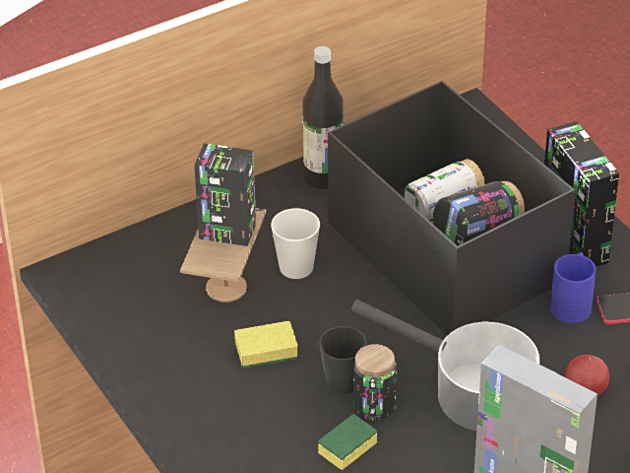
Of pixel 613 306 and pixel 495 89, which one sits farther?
pixel 495 89

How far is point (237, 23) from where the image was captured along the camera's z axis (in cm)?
360.6

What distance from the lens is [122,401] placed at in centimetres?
342.9

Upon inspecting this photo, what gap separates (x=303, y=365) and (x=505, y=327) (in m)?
0.358

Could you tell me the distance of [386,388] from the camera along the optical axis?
10.952 ft

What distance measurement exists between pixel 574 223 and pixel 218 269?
0.655m

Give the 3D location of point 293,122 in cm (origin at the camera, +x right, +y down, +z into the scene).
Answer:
(-4.1, -21.8, 383.6)

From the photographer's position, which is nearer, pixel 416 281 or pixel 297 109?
pixel 416 281

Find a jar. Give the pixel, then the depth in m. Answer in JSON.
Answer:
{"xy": [374, 382], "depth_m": 3.321}

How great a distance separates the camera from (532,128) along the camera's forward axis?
541.7cm

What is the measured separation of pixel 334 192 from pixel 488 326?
43.7 centimetres

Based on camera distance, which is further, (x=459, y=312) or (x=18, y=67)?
(x=18, y=67)

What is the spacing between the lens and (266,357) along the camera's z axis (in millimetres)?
3477

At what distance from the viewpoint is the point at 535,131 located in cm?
540.7

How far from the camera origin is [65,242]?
3700mm

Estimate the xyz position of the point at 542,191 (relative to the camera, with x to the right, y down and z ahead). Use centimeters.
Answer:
(40.7, -8.0, 357.3)

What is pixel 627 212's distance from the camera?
516.2 centimetres

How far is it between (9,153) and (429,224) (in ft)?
2.443

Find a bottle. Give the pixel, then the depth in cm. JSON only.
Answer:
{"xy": [320, 119], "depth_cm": 371.9}
